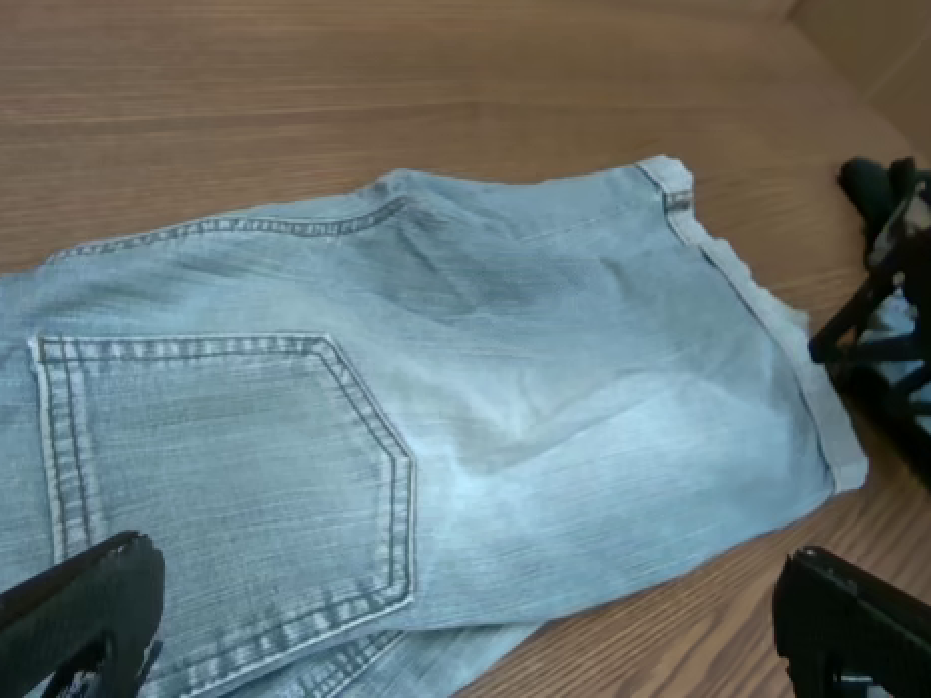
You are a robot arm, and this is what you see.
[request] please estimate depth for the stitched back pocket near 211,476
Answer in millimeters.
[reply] 230 mm
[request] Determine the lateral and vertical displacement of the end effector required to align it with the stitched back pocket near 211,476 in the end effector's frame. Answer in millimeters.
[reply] left by 92 mm, down by 73 mm
